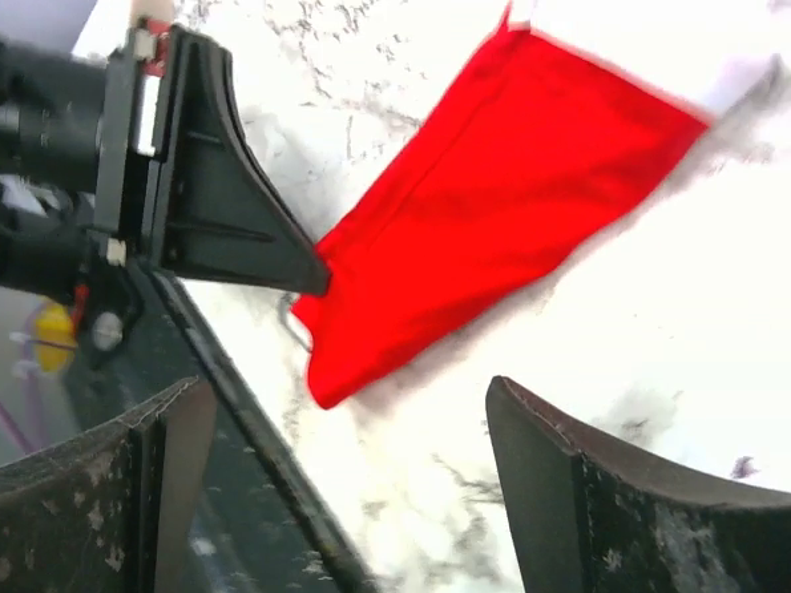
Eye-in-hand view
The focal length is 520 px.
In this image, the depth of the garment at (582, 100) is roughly 192 millimetres.
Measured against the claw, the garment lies right.
